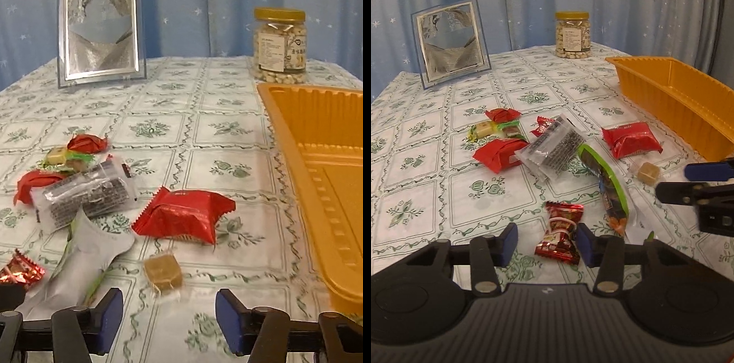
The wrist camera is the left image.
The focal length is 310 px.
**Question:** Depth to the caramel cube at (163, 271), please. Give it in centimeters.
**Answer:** 19.3 centimeters from the camera.

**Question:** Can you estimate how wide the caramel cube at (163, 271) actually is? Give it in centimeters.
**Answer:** About 2.3 centimeters, judging by the image.

